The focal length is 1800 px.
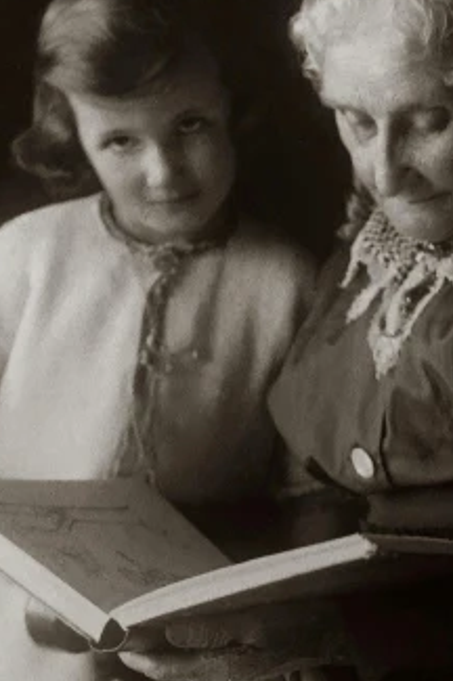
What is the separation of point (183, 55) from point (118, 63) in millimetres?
65

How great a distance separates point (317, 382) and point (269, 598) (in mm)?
331

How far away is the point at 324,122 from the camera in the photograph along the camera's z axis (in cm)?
171

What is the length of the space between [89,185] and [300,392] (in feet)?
0.96

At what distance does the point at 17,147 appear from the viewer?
1793mm

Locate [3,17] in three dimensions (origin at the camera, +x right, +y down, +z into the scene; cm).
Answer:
(-22, -31, 181)

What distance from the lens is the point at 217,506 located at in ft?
5.65

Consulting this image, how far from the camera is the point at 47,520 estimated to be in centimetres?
164

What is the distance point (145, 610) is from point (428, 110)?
0.52m

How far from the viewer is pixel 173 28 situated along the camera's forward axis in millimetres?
1759

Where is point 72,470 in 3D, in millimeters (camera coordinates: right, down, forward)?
(-149, 125, 1745)

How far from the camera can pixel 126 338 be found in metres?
1.77

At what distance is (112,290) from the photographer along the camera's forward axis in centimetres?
178

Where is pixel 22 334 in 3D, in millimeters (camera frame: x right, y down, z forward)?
(-199, -5, 1781)

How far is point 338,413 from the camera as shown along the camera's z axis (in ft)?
5.45

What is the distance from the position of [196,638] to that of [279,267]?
40 cm

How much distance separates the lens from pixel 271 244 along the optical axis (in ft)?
5.74

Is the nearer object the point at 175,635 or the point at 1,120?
the point at 175,635

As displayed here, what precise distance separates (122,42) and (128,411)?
0.35 meters
